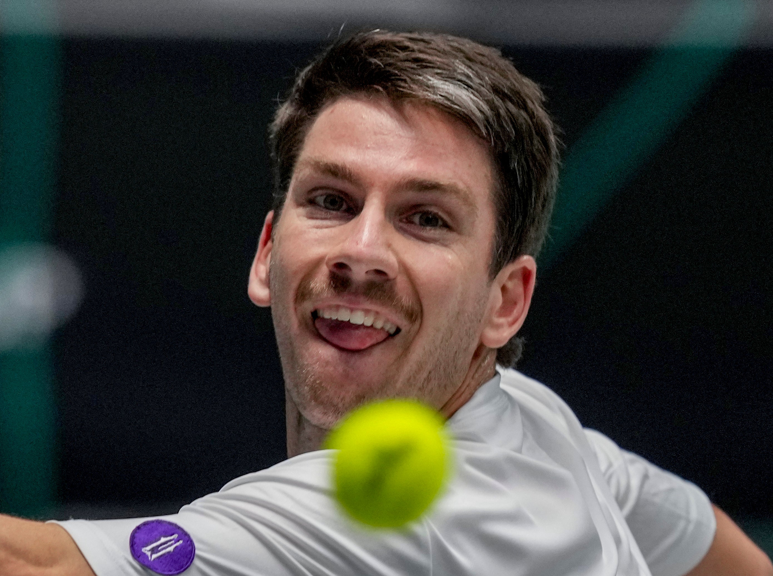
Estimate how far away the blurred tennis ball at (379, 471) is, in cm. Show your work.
Edges: (390, 398), (390, 528)
Actual span ≈ 7.4 cm
Span in the image = 528 − 398 = 130 px
Focal length ≈ 10230 px
Depth = focal length × actual span / span in the image = 10230 × 7.4 / 130 = 582.3 cm
